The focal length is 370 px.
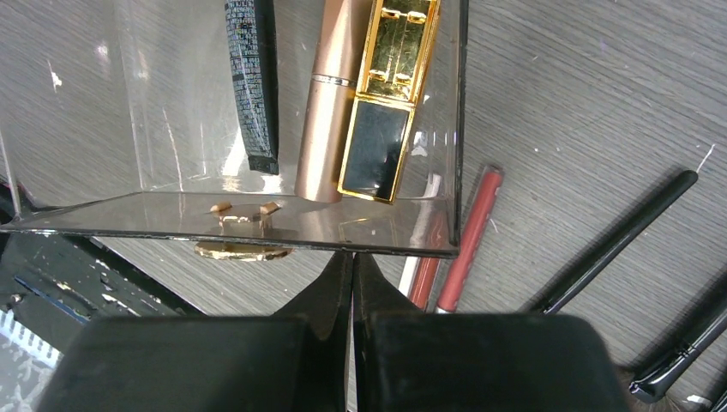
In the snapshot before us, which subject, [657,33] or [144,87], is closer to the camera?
[657,33]

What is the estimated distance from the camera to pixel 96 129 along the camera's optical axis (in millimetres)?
280

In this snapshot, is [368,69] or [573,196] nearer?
[368,69]

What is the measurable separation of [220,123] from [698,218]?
29.7 cm

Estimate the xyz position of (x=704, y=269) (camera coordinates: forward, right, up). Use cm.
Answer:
(20.9, 19.6, -3.4)

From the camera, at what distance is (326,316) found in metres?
0.079

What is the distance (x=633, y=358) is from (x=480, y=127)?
17.1cm

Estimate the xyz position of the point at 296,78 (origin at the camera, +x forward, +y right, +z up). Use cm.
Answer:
(23.9, -4.1, 8.5)

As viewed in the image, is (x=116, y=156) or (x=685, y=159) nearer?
(x=685, y=159)

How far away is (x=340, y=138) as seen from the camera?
143 millimetres

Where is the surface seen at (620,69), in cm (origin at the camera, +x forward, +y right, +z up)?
(19.9, 14.2, 7.6)

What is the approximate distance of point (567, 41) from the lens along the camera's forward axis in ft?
0.663

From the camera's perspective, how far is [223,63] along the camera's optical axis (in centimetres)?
24.8

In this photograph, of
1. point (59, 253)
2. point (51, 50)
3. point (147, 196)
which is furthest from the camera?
point (59, 253)

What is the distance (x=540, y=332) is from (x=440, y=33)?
217 millimetres

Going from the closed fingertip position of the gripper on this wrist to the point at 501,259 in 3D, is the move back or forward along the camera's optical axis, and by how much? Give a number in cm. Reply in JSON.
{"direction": "forward", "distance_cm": 8.3}

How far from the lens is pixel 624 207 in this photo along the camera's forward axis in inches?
8.33

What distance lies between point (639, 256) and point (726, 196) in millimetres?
52

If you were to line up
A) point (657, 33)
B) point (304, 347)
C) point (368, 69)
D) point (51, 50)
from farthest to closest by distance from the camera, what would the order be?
point (51, 50) → point (657, 33) → point (368, 69) → point (304, 347)

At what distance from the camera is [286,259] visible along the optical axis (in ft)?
0.872

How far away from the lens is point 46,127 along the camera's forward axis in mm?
290

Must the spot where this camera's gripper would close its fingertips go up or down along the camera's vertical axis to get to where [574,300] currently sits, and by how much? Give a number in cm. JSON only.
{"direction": "down", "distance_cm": 3.8}

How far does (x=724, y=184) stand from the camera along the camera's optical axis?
0.199 meters

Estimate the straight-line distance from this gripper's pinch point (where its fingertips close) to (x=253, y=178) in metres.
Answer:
0.136

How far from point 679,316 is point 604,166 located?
10.0 centimetres

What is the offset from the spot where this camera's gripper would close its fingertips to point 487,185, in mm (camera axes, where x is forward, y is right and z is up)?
(67, 78, 33)
